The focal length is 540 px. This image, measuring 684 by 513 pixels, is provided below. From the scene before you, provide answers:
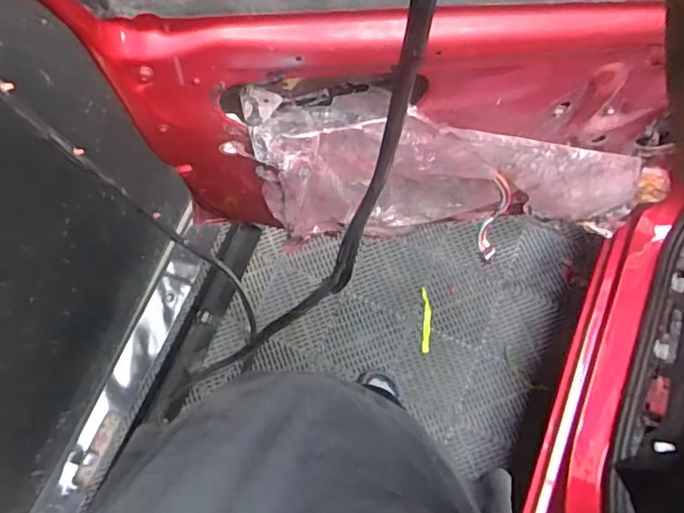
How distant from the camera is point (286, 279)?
4.960ft

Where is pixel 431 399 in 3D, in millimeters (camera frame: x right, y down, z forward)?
(242, 387, 1485)

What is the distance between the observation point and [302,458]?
1.249ft

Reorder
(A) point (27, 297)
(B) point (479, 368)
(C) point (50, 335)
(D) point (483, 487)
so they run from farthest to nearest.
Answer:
1. (B) point (479, 368)
2. (C) point (50, 335)
3. (A) point (27, 297)
4. (D) point (483, 487)

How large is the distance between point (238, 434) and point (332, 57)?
42.0 centimetres

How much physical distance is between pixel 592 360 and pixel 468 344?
37.4 centimetres

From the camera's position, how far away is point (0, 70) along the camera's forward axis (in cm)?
65.8

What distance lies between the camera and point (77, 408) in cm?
133.7

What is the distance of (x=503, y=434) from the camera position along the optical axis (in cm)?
147.1

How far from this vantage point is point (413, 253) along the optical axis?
1.571m

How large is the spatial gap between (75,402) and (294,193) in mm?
921

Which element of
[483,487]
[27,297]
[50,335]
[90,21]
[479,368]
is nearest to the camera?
[90,21]

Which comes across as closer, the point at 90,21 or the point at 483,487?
the point at 90,21

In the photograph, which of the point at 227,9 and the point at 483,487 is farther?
the point at 483,487

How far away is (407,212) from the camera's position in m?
1.049

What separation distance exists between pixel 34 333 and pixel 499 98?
2.983ft

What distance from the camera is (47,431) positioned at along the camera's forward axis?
4.045 ft

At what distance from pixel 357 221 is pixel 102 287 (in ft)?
2.620

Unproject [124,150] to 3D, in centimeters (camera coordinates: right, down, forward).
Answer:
(-40.9, -19.9, 99.4)

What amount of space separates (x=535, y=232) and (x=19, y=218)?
1.346 meters

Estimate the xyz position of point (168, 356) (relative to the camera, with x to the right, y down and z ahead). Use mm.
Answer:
(-468, 270, 1434)

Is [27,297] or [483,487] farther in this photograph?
[27,297]

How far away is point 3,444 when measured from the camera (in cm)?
104.4
